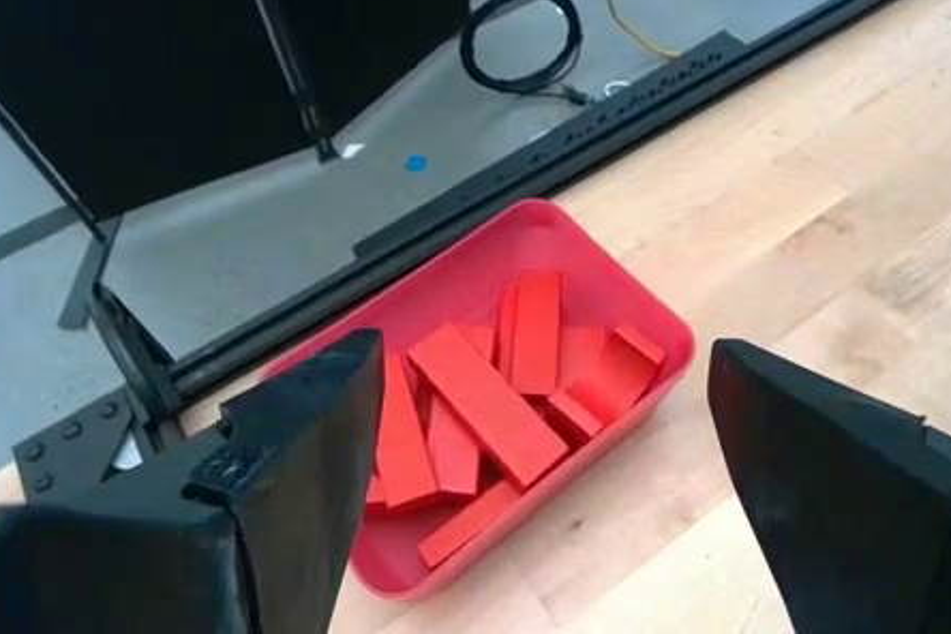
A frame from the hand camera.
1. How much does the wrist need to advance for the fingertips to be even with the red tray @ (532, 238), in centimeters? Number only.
26.8
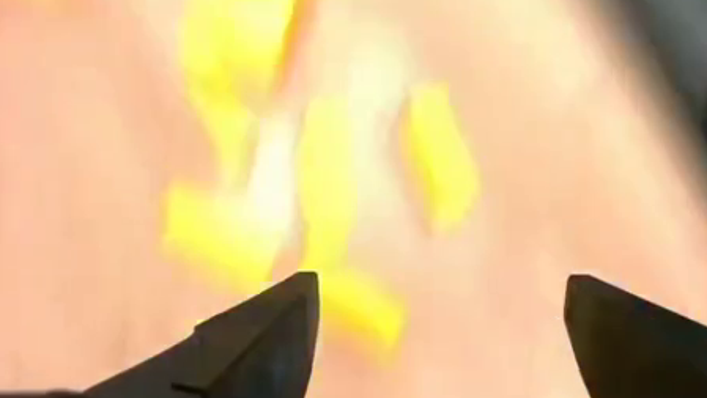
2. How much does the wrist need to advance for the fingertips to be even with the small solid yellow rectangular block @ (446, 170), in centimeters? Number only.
24.5
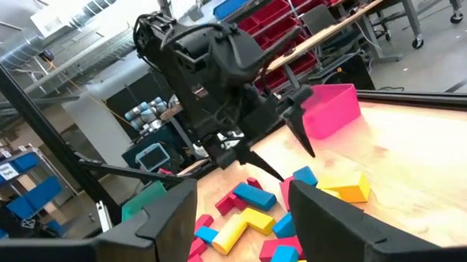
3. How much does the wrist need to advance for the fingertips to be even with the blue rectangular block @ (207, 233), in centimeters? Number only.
27.4
